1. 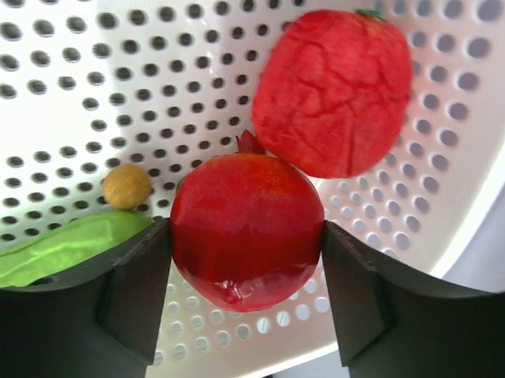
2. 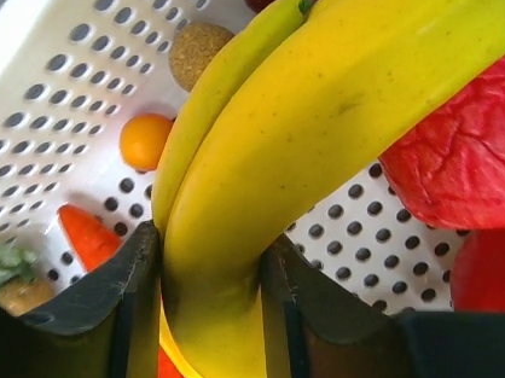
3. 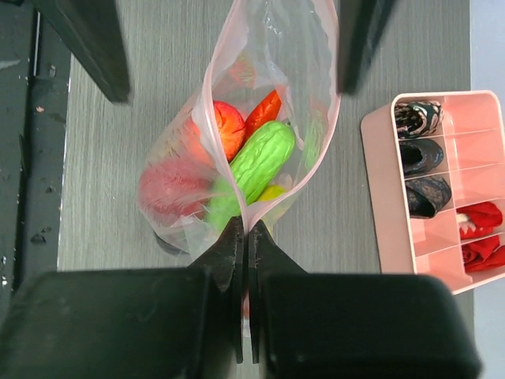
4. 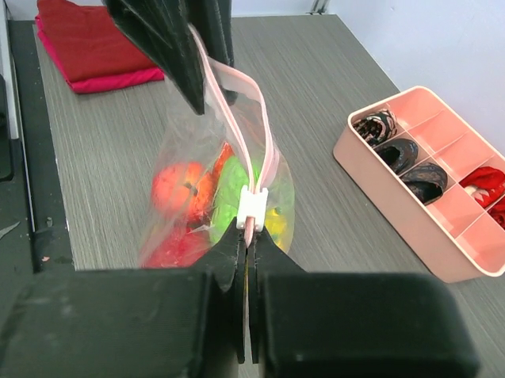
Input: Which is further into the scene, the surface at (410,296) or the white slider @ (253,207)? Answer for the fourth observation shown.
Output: the white slider @ (253,207)
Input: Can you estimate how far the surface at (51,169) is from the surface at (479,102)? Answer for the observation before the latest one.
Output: 0.65 metres
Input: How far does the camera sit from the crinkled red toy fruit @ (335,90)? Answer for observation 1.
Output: 0.11 metres
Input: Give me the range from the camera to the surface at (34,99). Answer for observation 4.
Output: 0.49 metres
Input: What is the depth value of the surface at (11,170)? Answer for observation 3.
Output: 0.35 metres
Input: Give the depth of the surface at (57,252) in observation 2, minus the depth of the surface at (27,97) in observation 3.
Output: -0.14 metres
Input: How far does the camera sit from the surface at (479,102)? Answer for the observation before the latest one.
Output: 0.52 metres
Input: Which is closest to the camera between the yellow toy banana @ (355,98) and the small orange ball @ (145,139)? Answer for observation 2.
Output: the yellow toy banana
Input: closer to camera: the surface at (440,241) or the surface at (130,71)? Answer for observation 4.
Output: the surface at (440,241)
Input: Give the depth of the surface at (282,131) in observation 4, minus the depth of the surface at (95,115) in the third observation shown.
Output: 0.18 metres
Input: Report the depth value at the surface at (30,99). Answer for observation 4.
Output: 0.49 metres
